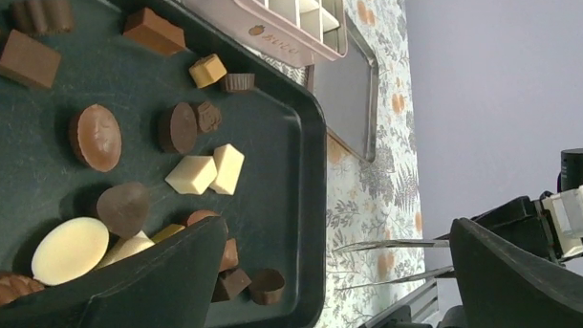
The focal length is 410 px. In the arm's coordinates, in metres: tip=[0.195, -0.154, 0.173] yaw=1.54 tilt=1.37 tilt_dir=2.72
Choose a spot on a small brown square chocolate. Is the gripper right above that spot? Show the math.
Small brown square chocolate: at (27, 62)
Spot straight below the gripper: (87, 238)
Offset right in the image ≈ -0.047 m
Offset up in the image ≈ 0.082 m
Image right, in the arm's axes = (cos(yaw), sin(yaw)) = (cos(1.54), sin(1.54)) = (0.031, 1.000)
Image up, in the arm's axes = (-sin(yaw), cos(yaw)) = (-1.000, 0.031)
Move = offset right * image right + offset up * image up = -0.047 * (0.031, 1.000) + 0.082 * (-1.000, 0.031) = (-0.083, -0.044) m
Target = tip + move = (0.195, -0.154) + (-0.083, -0.044) = (0.112, -0.198) m
Length of the move = sqrt((-0.083)^2 + (-0.044)^2) = 0.094 m
Lined up (within 0.02 m)? 0.094 >= 0.02, so no
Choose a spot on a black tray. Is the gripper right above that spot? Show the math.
Black tray: at (12, 180)
Spot straight below the gripper: (87, 238)
Offset right in the image ≈ -0.034 m
Offset up in the image ≈ 0.027 m
Image right, in the arm's axes = (cos(yaw), sin(yaw)) = (cos(1.54), sin(1.54)) = (0.031, 1.000)
Image up, in the arm's axes = (-sin(yaw), cos(yaw)) = (-1.000, 0.031)
Move = offset right * image right + offset up * image up = -0.034 * (0.031, 1.000) + 0.027 * (-1.000, 0.031) = (-0.028, -0.033) m
Target = tip + move = (0.195, -0.154) + (-0.028, -0.033) = (0.167, -0.187) m
Length of the move = sqrt((-0.028)^2 + (-0.033)^2) = 0.043 m
Lined up (within 0.02 m)? 0.043 >= 0.02, so no
